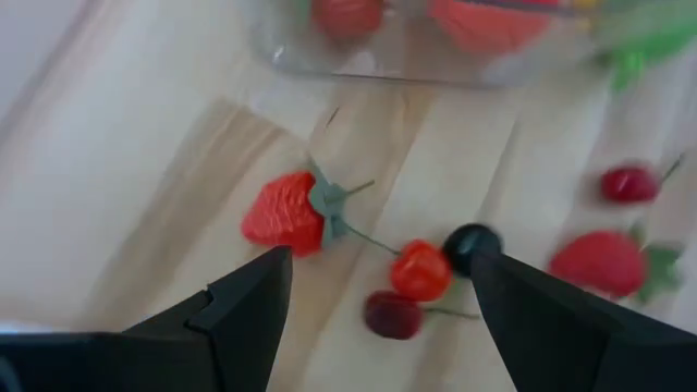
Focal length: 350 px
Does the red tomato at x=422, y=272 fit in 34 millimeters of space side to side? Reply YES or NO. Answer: YES
